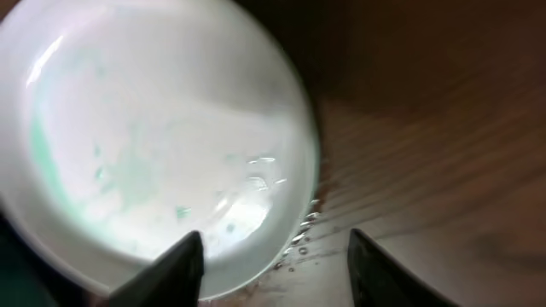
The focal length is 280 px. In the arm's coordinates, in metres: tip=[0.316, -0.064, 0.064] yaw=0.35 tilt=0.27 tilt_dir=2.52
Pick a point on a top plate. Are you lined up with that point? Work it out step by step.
Top plate: at (153, 136)
Spot straight below the gripper: (289, 189)
Offset right in the picture ≈ -0.082 m
Offset up in the picture ≈ 0.029 m
Picture right, in the arm's axes = (cos(yaw), sin(yaw)) = (cos(0.35), sin(0.35)) = (0.939, 0.343)
Picture up, in the arm's axes = (-sin(yaw), cos(yaw)) = (-0.343, 0.939)
Move = offset right * picture right + offset up * picture up = -0.082 * (0.939, 0.343) + 0.029 * (-0.343, 0.939) = (-0.087, -0.001) m
Target = tip + move = (0.316, -0.064) + (-0.087, -0.001) = (0.229, -0.065) m
Distance to move = sqrt((-0.087)^2 + (-0.001)^2) = 0.087 m
Lined up (within 0.02 m)? 0.087 >= 0.02, so no
